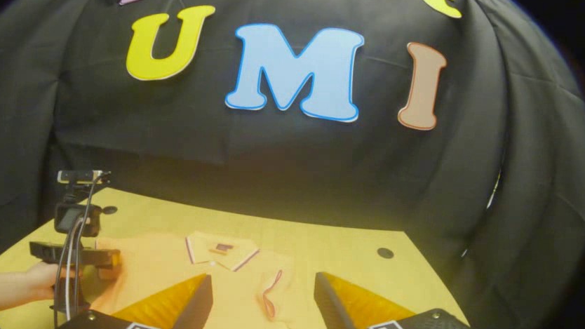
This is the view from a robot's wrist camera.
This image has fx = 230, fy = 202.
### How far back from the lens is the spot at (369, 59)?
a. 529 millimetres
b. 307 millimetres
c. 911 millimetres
a. 529 millimetres

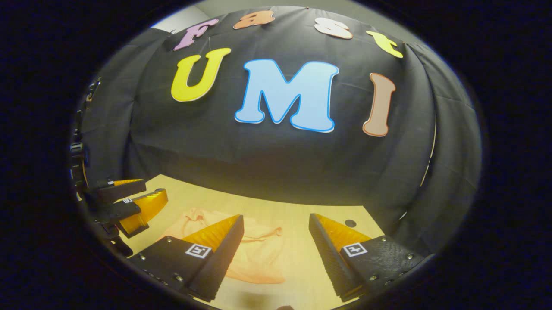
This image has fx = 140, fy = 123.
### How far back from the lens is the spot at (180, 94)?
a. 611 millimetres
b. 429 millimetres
b. 429 millimetres

